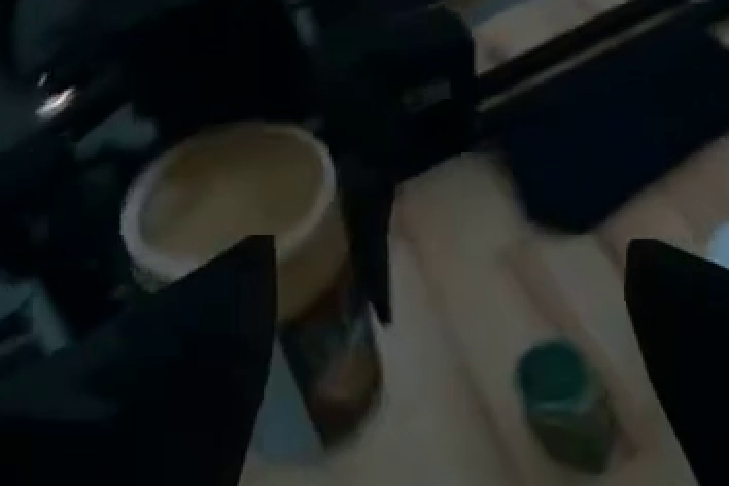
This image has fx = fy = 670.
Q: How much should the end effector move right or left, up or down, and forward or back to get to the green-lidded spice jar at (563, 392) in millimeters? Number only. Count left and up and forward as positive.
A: [-81, -208, 212]
